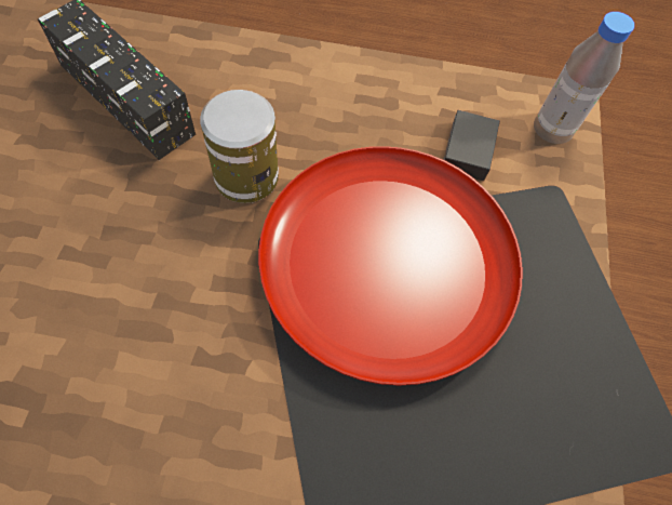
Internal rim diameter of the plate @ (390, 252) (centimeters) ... 27.1
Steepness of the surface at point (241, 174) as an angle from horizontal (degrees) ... 90
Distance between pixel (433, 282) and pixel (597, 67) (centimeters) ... 28.4
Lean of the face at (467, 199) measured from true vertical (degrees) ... 61
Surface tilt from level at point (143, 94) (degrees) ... 0
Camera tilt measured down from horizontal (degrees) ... 63
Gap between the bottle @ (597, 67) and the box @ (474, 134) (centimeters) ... 5.3
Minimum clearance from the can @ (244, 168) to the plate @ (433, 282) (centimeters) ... 1.9
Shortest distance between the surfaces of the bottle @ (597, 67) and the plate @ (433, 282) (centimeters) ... 13.3
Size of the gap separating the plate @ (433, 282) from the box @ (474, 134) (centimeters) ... 0.8
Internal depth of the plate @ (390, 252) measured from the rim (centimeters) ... 2.5
